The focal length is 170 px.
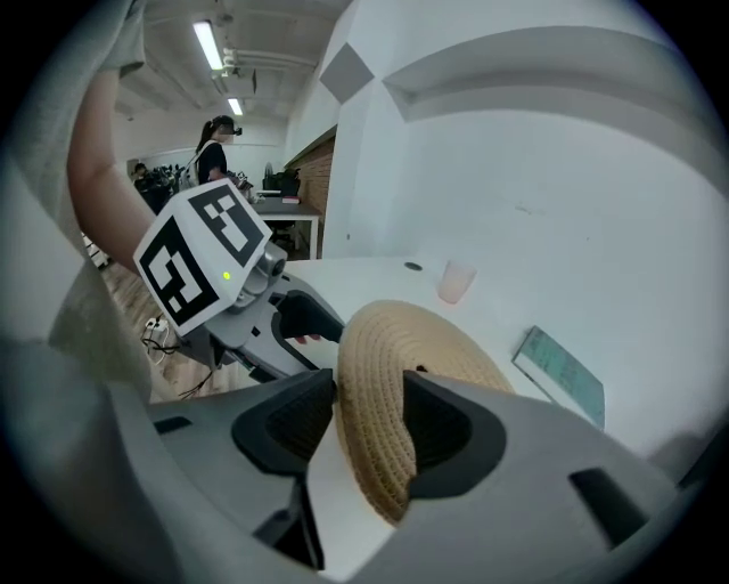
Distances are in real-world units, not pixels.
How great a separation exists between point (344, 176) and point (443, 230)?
1.815 feet

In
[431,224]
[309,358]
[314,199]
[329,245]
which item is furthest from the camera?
[314,199]

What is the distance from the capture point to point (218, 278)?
72 mm

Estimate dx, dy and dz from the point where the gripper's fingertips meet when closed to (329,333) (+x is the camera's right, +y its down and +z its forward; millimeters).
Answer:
(-35, 2, 89)

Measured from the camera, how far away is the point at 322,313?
7.26 inches

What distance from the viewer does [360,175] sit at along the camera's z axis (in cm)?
66.3

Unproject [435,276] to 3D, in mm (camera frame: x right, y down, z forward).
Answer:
(233, -34, 548)

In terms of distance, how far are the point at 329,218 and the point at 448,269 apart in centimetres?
82.8

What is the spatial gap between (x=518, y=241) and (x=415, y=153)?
1.733ft

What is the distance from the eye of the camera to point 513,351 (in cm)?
29.5

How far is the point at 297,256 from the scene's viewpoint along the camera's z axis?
7.749 feet

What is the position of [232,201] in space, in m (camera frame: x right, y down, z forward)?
(-0.095, -0.061, 0.098)

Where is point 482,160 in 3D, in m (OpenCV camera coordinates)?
(0.348, -0.376, 0.385)

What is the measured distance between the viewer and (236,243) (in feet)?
0.301

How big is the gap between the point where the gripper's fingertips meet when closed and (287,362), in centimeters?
4.9

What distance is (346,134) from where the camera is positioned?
0.699 metres

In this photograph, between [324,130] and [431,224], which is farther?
[324,130]

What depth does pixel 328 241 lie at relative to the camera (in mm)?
1055

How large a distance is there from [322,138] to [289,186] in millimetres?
1052

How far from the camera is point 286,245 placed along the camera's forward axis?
265.2 cm

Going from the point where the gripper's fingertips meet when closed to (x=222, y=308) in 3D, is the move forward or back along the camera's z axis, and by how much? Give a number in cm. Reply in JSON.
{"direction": "back", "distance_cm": 3.0}

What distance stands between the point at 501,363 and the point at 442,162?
0.633 metres

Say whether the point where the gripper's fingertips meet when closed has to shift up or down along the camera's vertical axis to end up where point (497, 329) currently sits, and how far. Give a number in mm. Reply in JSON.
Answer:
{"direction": "down", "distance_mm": 51}

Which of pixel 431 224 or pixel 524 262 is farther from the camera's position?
pixel 431 224

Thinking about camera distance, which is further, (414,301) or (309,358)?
(414,301)

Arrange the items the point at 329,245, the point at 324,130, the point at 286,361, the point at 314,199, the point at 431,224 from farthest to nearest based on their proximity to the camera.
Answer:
1. the point at 314,199
2. the point at 324,130
3. the point at 329,245
4. the point at 431,224
5. the point at 286,361

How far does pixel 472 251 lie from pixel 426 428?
536 millimetres
